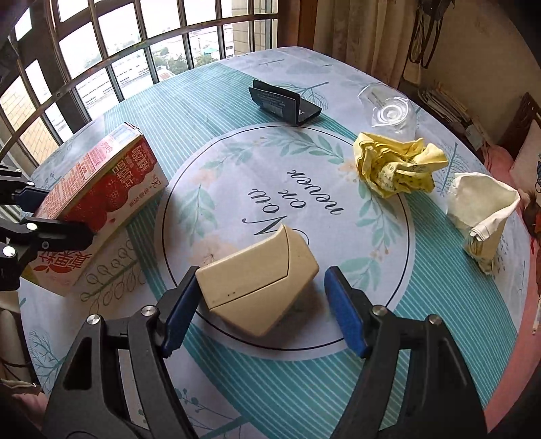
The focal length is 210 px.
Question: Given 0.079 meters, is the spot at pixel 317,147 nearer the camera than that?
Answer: no

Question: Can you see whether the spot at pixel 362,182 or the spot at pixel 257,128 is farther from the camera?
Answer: The spot at pixel 257,128.

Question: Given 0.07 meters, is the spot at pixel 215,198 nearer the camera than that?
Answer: no

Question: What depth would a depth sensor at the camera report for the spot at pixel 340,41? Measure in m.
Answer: 0.549 meters, roughly.

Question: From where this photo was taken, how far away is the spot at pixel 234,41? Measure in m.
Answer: Approximately 0.525 meters.

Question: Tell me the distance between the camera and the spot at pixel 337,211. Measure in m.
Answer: 0.146 meters, roughly.

